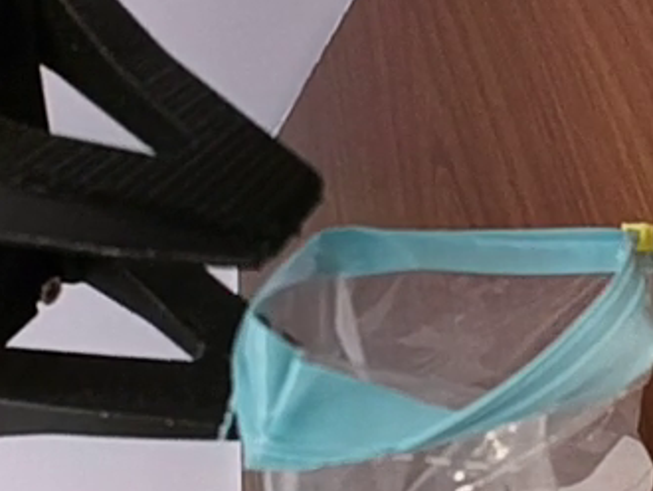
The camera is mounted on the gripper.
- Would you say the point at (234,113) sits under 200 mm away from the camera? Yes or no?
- Yes.
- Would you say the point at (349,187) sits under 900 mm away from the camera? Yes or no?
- Yes.
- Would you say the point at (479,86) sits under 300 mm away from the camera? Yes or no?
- No.
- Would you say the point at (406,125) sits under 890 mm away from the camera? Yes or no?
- Yes.
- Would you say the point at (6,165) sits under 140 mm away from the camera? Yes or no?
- Yes.
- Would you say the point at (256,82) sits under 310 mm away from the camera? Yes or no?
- No.
